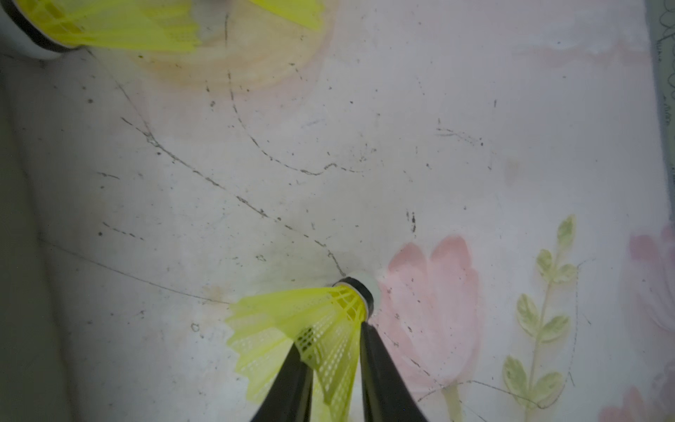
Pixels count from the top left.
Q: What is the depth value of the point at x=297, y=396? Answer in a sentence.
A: The camera is 0.063 metres from the point at x=297, y=396.
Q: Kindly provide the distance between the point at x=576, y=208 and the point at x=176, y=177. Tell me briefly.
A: 0.288 metres
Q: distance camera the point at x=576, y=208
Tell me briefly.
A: About 0.188 metres from the camera.
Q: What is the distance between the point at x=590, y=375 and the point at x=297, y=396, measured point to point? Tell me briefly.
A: Best guess: 0.262 metres.
